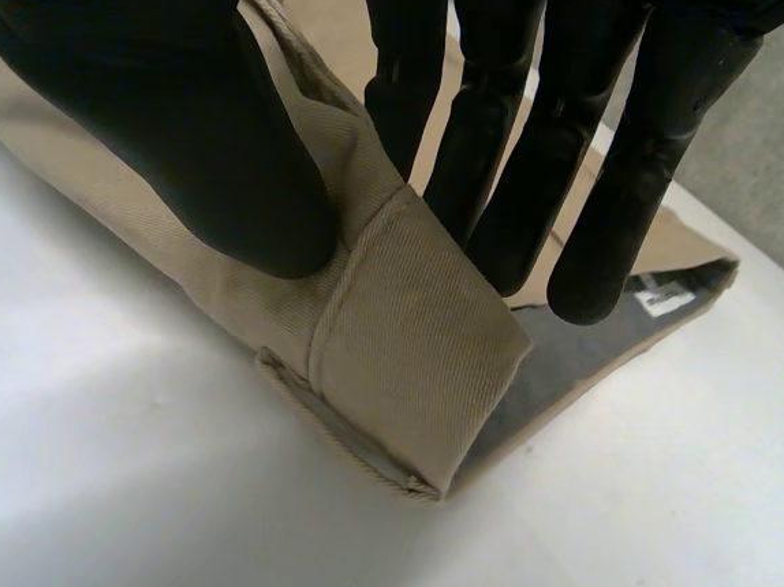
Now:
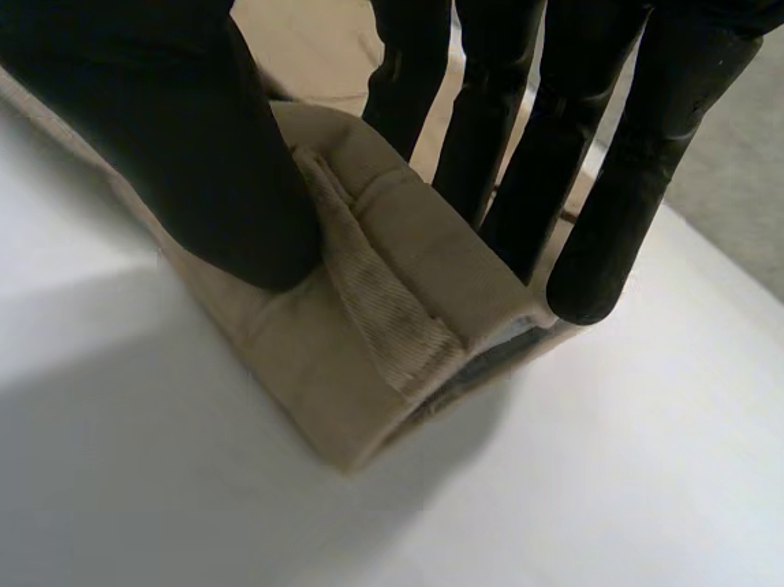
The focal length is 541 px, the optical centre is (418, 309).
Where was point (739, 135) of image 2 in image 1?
out of view
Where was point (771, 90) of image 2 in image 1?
out of view
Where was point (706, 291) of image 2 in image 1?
out of view
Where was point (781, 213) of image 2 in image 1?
out of view
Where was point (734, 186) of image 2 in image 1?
out of view
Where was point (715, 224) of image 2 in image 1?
out of view
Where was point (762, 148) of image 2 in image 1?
out of view
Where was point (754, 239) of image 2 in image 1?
out of view
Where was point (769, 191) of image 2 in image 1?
out of view
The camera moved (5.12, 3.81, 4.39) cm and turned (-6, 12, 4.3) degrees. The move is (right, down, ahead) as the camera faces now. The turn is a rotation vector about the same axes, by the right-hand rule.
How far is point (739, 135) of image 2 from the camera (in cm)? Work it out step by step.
Match in image 1: out of view, so can't triangulate
Depth by eye ~ 51.5 cm
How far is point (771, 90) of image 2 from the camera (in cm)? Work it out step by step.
Match in image 1: out of view, so can't triangulate
Depth by eye ~ 49.3 cm
